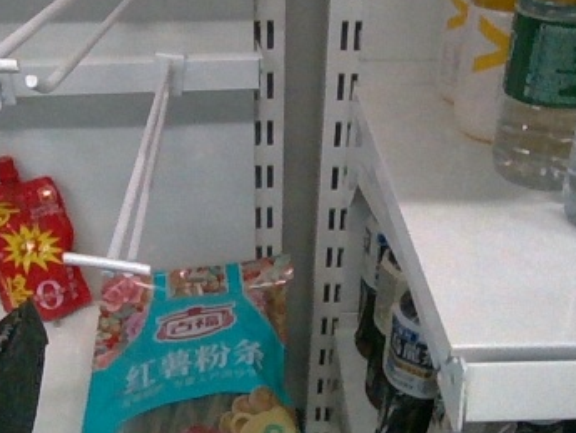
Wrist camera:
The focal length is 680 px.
1. Compute the depth of the spot at 269,164 in camera coordinates. Answer in mm.
roughly 662 millimetres
2. How far back from the lens is the spot at 474,168 (mm)?
roughly 478 millimetres
3. The spot at 468,72 from the spot at 269,164, distance (mm)?
roughly 231 millimetres
4. The spot at 468,72 further away than the spot at 69,310?
no
5. please estimate depth for the spot at 262,370
Answer in mm.
roughly 566 millimetres
6. Tell me if the spot at 62,303 is nearer to the camera than 2000 millimetres.
yes
7. How far apart, point to point, are the spot at 271,244 and the spot at 262,370 (mm)?
roughly 173 millimetres
8. Give the depth of the spot at 271,244 relative to the camera. Answer in mm.
roughly 708 millimetres
